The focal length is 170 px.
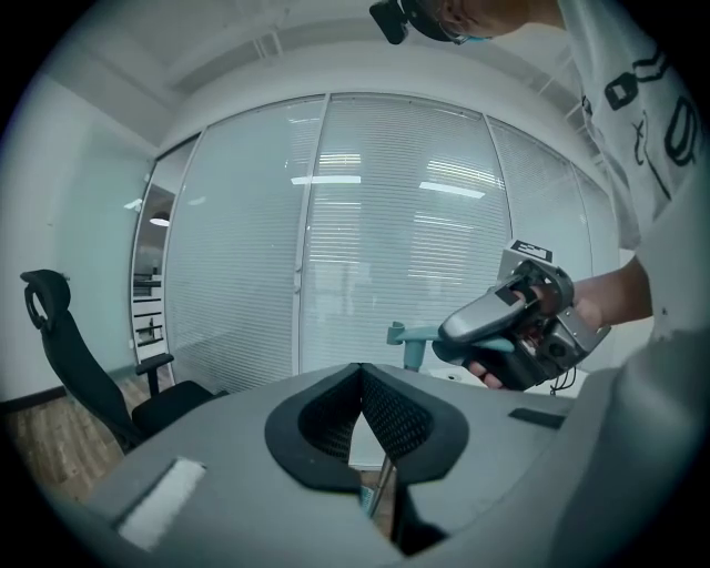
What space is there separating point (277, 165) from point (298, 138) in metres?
0.219

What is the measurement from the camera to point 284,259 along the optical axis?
29.67 inches

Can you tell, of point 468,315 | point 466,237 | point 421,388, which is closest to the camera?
point 421,388

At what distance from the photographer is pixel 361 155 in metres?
0.753

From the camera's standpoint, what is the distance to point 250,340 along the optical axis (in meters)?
0.755

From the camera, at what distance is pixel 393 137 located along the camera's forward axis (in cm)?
74.7

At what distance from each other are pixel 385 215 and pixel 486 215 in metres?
0.554

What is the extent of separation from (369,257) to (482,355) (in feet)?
2.118

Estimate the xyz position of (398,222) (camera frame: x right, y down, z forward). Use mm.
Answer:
(198, -283, 742)

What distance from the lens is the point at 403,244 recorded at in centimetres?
74.0

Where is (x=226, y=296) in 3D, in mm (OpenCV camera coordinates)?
(-693, 75, 762)

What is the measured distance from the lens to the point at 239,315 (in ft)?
2.490

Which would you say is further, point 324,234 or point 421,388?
point 324,234

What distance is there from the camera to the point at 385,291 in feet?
2.427

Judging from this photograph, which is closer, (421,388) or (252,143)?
(421,388)

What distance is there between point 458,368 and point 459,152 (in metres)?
1.173

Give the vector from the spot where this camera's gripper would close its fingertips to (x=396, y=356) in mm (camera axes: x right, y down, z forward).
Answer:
(179, 291, 618)

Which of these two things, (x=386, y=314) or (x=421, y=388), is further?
(x=386, y=314)

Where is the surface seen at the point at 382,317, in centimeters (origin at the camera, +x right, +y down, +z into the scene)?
(11.6, 15.8, 73.7)

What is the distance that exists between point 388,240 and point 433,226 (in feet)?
0.753

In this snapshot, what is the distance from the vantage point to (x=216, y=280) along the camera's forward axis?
76.6 cm

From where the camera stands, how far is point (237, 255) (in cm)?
76.3

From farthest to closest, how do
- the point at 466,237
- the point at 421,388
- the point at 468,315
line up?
the point at 466,237
the point at 468,315
the point at 421,388

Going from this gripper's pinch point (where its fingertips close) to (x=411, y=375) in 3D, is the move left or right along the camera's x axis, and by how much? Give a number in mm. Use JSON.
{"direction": "right", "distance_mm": 24}

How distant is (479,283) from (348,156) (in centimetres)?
93.1

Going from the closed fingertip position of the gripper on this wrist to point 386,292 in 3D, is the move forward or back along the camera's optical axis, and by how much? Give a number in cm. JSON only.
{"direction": "forward", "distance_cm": 63.0}

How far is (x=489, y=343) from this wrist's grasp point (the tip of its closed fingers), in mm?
104
